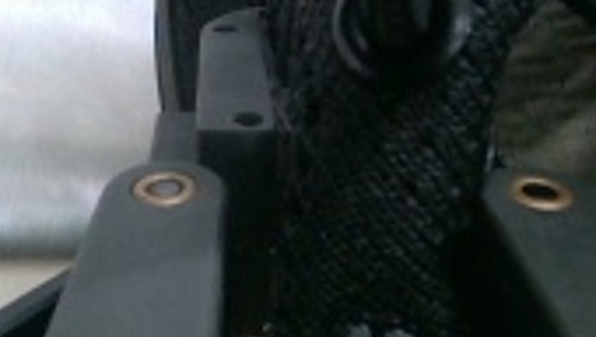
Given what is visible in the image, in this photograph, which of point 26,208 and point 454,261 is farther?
point 26,208

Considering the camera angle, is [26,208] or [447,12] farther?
[26,208]

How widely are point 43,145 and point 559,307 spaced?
0.39 meters

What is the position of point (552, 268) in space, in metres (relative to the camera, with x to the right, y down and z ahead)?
(0.023, 0.009, 0.070)

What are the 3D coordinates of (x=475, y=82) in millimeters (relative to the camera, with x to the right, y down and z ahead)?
(18, -9, 79)

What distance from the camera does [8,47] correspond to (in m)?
0.45

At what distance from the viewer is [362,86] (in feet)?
0.26

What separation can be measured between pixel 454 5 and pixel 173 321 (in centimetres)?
4.0

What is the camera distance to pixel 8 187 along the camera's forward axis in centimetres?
38.9

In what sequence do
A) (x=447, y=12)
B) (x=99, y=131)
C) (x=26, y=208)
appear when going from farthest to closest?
1. (x=99, y=131)
2. (x=26, y=208)
3. (x=447, y=12)

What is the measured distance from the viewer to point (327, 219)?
0.258ft

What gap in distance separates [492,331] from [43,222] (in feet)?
1.13

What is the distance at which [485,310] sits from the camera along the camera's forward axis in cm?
7.8

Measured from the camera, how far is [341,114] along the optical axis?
7.9cm

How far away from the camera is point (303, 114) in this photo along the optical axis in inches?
3.22

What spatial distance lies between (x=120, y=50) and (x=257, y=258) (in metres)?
0.44

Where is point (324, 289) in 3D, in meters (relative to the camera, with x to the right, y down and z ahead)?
(0.003, 0.012, 0.078)

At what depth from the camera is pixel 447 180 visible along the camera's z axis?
7.9 centimetres

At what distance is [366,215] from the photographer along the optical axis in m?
0.08

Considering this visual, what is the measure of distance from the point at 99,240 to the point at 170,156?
0.02 metres

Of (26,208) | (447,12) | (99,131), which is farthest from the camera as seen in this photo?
(99,131)

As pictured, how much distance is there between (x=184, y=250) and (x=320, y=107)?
2.1cm

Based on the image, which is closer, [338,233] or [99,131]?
[338,233]
